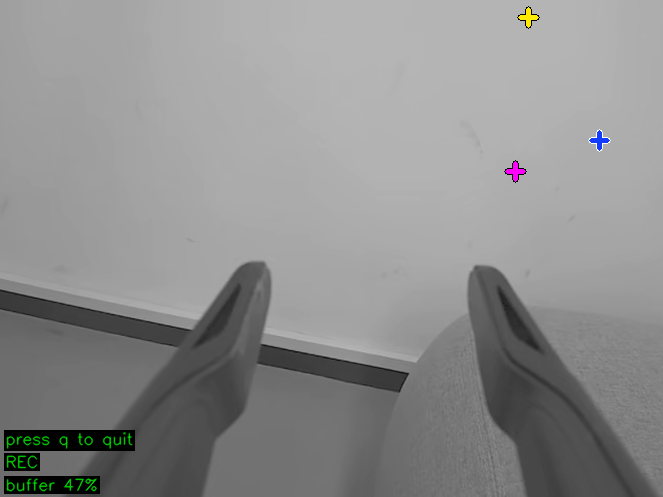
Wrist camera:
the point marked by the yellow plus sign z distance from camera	55.4 centimetres.
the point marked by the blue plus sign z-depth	59.9 centimetres.
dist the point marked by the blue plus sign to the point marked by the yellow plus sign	17.4 centimetres.
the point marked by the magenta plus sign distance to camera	63.4 centimetres.
